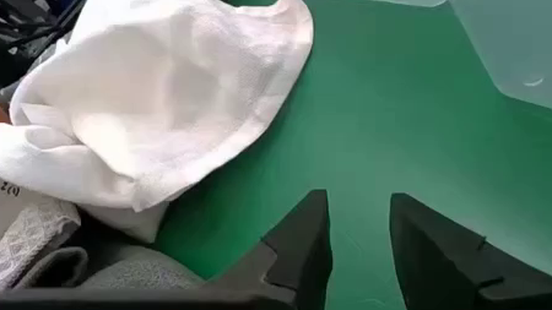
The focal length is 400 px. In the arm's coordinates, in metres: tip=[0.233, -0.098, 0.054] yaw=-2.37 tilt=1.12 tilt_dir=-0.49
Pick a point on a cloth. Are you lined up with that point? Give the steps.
Cloth: pixel (160, 93)
Where the gripper would land if lowered vertically: (431, 272)
Gap right in the picture ≈ -0.129 m
Gap up in the picture ≈ 0.116 m
Picture right, in the arm's axes = (cos(yaw), sin(yaw)) = (cos(-2.37), sin(-2.37)) = (-0.717, -0.697)
Picture up, in the arm's axes = (-sin(yaw), cos(yaw)) = (0.697, -0.717)
Move = gap right · picture right + gap up · picture up = -0.129 · (-0.717, -0.697) + 0.116 · (0.697, -0.717) = (0.173, 0.007) m
Goal = tip + move = (0.233, -0.098) + (0.173, 0.007) = (0.406, -0.091) m
Length of the move = √(0.173² + 0.007²) = 0.173 m
Lined up (within 0.02 m)? 0.173 ≥ 0.02, so no
